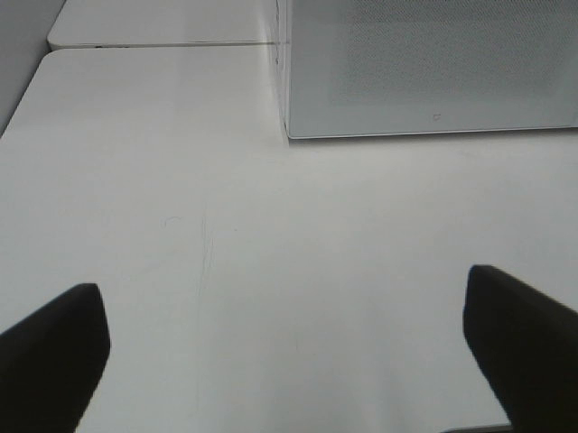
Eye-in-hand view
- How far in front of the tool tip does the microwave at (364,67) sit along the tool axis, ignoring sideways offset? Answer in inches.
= 15.2
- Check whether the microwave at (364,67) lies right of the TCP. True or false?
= true
